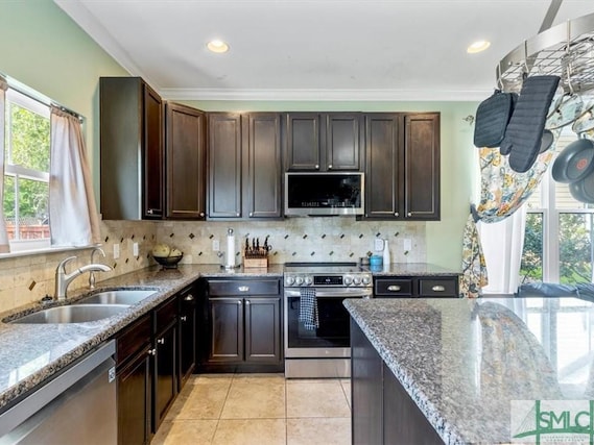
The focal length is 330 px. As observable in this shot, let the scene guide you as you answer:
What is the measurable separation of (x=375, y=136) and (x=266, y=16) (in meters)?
1.59

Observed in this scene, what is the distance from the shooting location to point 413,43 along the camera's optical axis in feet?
8.77

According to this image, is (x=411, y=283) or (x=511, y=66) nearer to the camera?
(x=511, y=66)

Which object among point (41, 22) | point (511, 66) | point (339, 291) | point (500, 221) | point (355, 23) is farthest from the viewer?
point (500, 221)

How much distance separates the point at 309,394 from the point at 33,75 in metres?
2.93

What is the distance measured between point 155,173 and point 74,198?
0.79 meters

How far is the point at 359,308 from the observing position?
5.44ft

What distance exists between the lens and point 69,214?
2036mm

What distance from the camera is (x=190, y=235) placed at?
3582 mm

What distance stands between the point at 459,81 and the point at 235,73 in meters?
2.26

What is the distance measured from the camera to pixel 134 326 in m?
1.70

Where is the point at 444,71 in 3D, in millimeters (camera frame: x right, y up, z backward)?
(1388, 1432, -3183)

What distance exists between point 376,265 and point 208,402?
79.0 inches

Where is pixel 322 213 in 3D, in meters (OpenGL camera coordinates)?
(0.24, 0.09, -3.25)

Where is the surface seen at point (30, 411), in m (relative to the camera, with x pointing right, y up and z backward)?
(-0.82, -0.58, -0.98)

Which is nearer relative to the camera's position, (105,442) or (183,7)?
(105,442)

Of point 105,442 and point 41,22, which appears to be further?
point 41,22

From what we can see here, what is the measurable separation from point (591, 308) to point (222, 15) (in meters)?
2.73

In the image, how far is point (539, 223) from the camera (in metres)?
3.78

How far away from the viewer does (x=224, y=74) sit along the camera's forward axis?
3143 millimetres

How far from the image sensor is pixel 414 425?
97 centimetres

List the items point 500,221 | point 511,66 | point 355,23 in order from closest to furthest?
1. point 511,66
2. point 355,23
3. point 500,221

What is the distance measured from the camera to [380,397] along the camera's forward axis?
1305 millimetres
